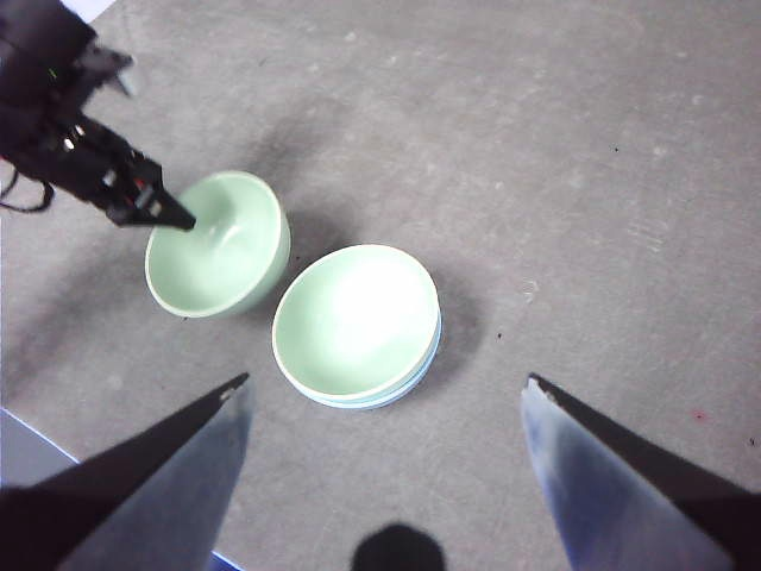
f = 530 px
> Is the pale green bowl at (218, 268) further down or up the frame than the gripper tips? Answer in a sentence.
In the frame, the pale green bowl at (218, 268) appears further up.
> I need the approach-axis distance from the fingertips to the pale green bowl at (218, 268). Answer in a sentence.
The remaining forward travel before the fingers are even with the pale green bowl at (218, 268) is 38.3 centimeters.
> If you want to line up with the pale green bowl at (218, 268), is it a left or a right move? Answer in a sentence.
The pale green bowl at (218, 268) is positioned to the gripper's left.
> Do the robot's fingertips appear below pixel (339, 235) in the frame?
Yes.
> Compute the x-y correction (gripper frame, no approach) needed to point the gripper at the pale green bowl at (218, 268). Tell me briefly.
Move the gripper 16.8 centimeters left and 10.5 centimeters down.
